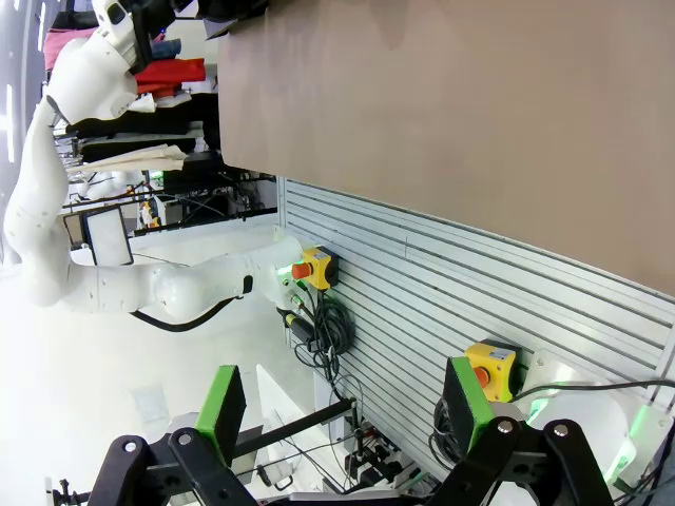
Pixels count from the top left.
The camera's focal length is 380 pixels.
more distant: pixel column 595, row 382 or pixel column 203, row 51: Pixel column 203, row 51
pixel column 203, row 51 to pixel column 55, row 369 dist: 1.86 m
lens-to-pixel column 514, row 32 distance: 0.30 m
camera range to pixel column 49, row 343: 1.24 m
